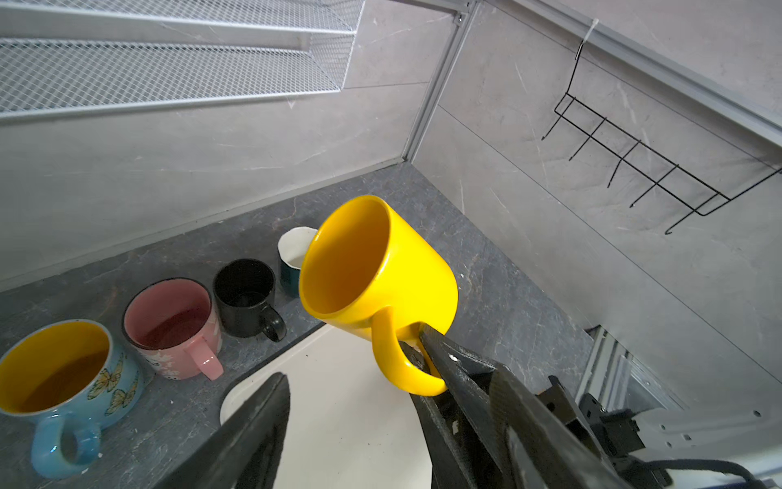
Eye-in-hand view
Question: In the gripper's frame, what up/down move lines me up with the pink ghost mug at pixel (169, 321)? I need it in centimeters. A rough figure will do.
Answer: down 19

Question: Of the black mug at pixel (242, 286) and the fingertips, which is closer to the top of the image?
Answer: The black mug at pixel (242, 286)

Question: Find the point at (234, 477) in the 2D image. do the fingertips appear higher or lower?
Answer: Higher

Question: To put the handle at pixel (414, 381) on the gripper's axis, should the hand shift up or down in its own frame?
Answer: down

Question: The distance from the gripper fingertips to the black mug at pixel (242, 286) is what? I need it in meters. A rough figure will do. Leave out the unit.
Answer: 0.43

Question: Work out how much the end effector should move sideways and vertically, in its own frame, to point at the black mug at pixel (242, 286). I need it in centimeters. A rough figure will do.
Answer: left 24; down 19

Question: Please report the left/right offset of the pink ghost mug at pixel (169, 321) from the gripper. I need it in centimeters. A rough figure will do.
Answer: left 30

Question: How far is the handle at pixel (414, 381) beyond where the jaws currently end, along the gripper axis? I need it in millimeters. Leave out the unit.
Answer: 29

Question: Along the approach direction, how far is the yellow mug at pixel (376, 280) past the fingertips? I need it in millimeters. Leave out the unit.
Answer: 56

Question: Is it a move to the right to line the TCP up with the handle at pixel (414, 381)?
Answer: Yes

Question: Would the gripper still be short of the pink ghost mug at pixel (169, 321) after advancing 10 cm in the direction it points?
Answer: Yes

